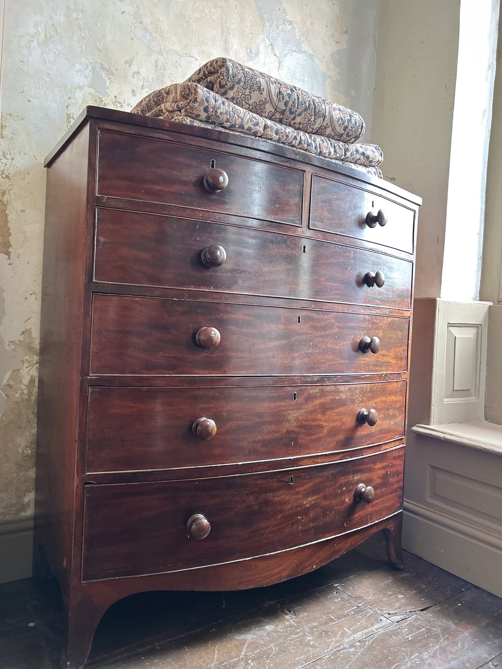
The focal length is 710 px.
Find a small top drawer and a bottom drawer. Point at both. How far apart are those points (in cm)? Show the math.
Small top drawer: pixel (189, 176), depth ≈ 163.7 cm
Bottom drawer: pixel (232, 516), depth ≈ 171.2 cm
Offset across the image ≈ 80.5 cm
Depth offset = 171.2 − 163.7 = 7.5 cm
Distance = √(offset across the image² + depth offset²) = √(80.5² + 7.5²) = 80.8 cm
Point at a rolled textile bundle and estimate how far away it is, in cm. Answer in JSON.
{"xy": [248, 124], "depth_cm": 178.2}
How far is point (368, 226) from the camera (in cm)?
195.5
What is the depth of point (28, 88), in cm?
193.7
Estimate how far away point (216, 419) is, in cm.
168.5
